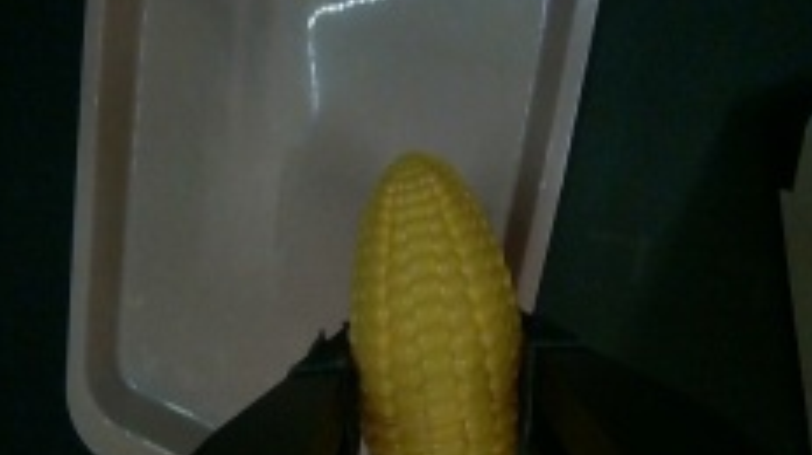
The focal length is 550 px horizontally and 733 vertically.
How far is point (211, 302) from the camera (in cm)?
19.3
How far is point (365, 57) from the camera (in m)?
0.175
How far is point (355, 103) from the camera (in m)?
0.178
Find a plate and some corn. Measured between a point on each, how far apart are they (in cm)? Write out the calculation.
Plate: pixel (257, 145), depth ≈ 18.4 cm
Corn: pixel (432, 355), depth ≈ 11.0 cm
Gap in the image plane ≈ 7.1 cm
Depth gap = 18.4 - 11.0 = 7.4 cm
Distance = √(gap in the image plane² + depth gap²) = √(7.1² + 7.4²) = 10.3 cm
